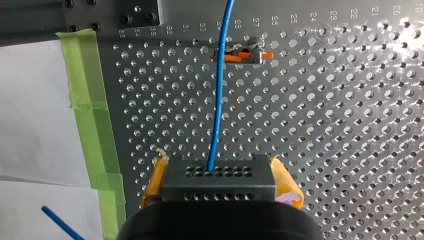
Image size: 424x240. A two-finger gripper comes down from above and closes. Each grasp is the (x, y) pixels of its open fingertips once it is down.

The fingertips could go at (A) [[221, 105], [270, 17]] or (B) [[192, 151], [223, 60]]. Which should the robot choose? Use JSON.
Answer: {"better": "A", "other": "finger_hits_object"}

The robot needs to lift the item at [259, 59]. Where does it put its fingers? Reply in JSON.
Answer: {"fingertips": [[208, 44], [269, 74]]}

